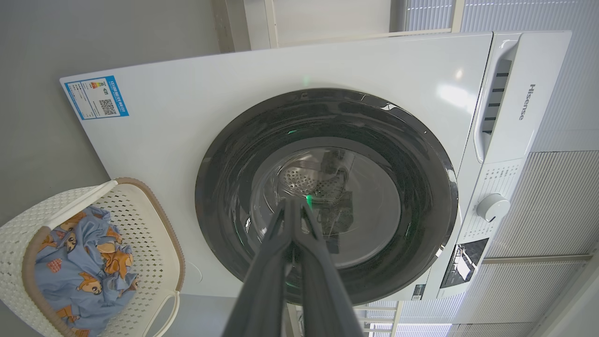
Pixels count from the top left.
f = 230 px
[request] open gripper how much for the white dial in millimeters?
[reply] 50 millimeters
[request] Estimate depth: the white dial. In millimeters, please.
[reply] 391 millimeters
